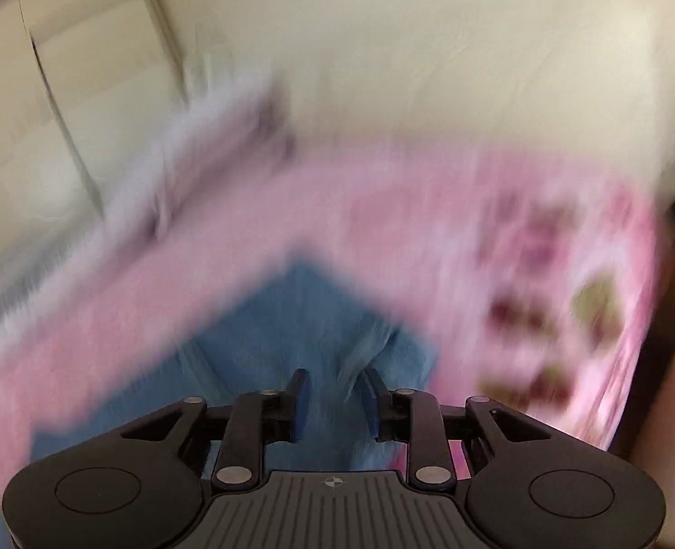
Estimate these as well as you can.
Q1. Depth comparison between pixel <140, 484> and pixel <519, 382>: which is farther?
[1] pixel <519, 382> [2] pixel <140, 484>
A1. [1] pixel <519, 382>

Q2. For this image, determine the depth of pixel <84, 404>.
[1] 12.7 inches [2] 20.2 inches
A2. [1] 12.7 inches

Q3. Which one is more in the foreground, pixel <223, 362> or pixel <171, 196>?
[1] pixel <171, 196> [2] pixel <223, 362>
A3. [2] pixel <223, 362>

